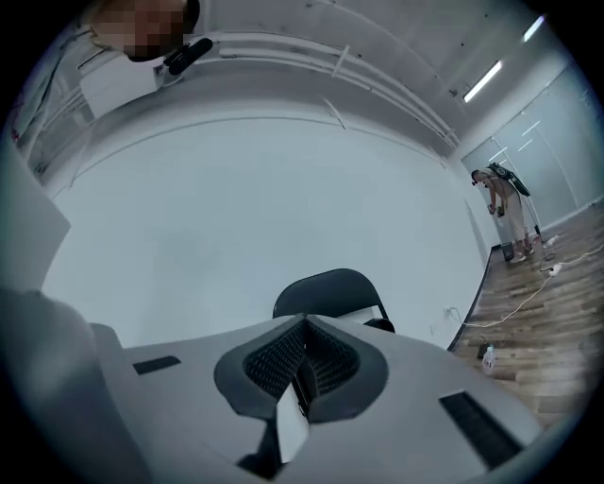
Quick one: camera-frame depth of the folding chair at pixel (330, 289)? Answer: about 52.9 cm
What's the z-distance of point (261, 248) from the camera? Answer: about 55.4 cm
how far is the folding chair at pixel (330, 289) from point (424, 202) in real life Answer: about 122.2 cm
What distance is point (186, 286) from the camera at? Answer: about 43.3 cm
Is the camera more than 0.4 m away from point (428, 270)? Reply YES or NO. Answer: YES
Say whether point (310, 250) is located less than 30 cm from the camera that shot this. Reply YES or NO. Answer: NO
